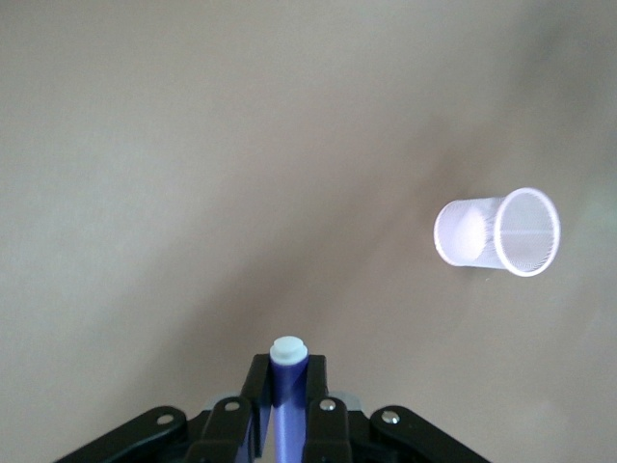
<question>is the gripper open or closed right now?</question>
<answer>it's closed around a purple, pen-like object with a pale end.</answer>
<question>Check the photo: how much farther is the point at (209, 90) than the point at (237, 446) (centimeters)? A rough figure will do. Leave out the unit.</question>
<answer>25</answer>
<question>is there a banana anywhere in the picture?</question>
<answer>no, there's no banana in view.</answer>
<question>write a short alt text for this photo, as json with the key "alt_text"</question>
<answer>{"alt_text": "a black robot gripper holding a purple cylinder with a pale tip, near a translucent white cup lying on its side on a plain surface"}</answer>
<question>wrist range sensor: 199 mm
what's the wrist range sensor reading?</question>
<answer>199 mm</answer>
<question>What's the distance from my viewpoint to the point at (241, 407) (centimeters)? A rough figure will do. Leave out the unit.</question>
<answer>12</answer>
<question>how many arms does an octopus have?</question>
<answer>eight arms</answer>
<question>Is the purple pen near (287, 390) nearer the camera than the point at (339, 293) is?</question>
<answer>yes</answer>
